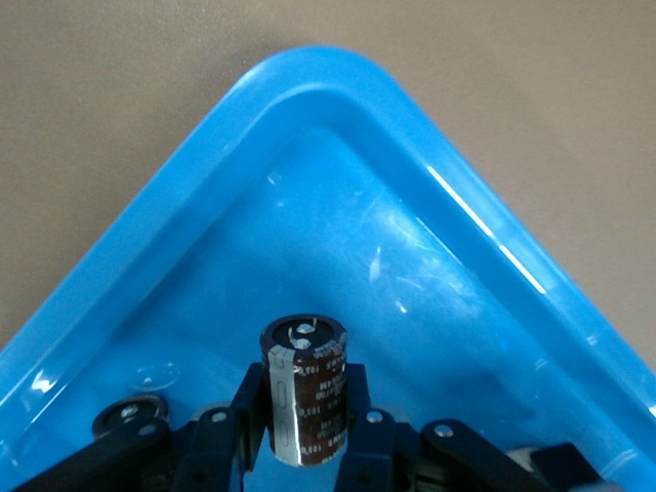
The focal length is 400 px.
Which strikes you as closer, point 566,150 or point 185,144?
point 185,144

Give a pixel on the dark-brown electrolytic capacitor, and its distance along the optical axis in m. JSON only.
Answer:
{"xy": [309, 405], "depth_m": 0.127}

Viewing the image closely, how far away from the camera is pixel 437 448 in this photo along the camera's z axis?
104mm

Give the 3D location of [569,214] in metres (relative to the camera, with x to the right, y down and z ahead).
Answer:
(0.108, -0.016, 0.178)

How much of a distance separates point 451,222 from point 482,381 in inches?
3.40

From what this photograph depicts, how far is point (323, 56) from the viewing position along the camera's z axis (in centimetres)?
12.5

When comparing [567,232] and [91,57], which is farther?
[567,232]

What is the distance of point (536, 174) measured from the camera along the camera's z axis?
173 millimetres

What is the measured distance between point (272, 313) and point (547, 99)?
149mm

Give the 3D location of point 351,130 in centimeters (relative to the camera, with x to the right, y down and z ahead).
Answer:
(0.7, -4.5, 15.0)

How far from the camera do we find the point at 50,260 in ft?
0.545

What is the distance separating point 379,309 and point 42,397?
0.491ft

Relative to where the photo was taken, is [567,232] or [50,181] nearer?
[50,181]

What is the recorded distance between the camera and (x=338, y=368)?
5.12 inches

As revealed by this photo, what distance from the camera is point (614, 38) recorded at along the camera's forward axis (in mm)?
161

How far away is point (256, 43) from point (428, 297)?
128 millimetres

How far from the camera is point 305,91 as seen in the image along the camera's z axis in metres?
0.128

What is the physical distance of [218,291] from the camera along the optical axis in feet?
0.564
